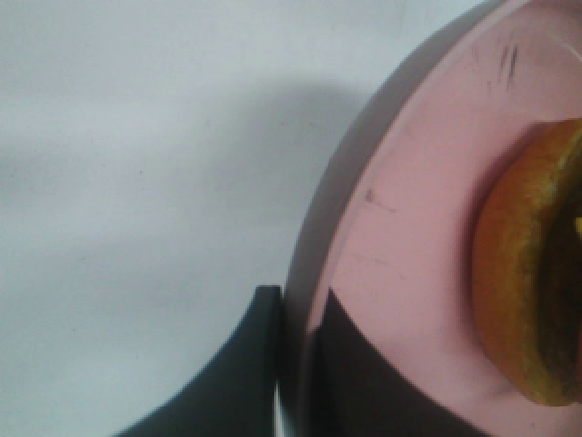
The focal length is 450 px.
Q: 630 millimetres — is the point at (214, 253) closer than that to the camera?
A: yes
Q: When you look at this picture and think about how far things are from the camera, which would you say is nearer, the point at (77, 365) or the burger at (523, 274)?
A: the burger at (523, 274)
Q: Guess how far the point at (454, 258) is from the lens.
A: 154 millimetres
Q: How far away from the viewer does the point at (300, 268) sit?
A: 98 millimetres
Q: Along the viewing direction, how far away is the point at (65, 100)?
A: 205 millimetres
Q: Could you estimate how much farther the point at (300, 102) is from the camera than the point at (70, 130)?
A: 74 millimetres
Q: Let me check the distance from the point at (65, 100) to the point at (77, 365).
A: 141 millimetres
